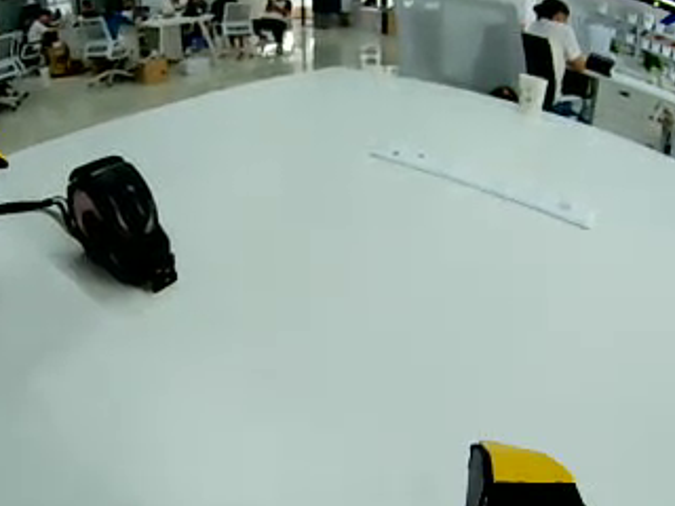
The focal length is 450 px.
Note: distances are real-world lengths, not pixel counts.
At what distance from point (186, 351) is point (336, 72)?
98.0 cm

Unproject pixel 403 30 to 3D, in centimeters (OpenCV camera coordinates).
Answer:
(22.0, -61.5, 115.4)

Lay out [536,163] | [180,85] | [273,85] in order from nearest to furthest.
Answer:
[536,163], [273,85], [180,85]

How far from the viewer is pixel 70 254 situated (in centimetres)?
33.2

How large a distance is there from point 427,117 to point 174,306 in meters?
0.613

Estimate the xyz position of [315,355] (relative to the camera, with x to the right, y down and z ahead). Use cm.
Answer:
(-1.2, 6.3, 27.0)

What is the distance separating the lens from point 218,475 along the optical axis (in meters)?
0.193

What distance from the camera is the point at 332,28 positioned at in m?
5.217

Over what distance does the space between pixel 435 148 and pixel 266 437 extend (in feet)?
1.634

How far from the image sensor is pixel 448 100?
0.906 m

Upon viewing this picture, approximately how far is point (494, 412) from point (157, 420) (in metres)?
0.192

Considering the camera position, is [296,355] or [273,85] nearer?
[296,355]

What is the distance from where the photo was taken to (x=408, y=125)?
70.0 centimetres

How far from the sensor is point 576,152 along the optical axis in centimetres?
69.0

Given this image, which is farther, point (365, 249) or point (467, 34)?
point (467, 34)

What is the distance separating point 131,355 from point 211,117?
20.93 inches

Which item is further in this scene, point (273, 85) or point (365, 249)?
point (273, 85)

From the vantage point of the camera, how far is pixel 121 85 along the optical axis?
3.824 metres

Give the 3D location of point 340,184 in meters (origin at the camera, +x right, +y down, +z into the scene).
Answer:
(0.005, -0.074, 0.485)

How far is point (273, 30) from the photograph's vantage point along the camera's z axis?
4.855 metres

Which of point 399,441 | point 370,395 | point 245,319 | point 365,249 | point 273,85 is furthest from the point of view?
point 273,85

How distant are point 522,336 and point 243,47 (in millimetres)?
5200

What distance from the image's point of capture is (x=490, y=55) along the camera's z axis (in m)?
1.224
